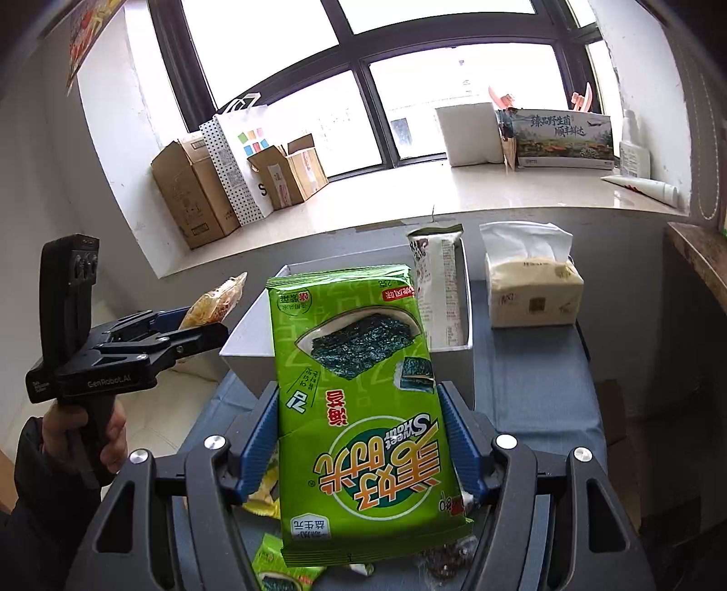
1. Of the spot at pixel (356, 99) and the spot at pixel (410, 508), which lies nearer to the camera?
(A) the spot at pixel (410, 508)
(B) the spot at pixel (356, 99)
A
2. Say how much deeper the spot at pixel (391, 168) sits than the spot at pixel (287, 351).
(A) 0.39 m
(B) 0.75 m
B
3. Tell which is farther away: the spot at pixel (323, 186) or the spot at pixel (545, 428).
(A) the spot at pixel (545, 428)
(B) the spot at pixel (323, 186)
B
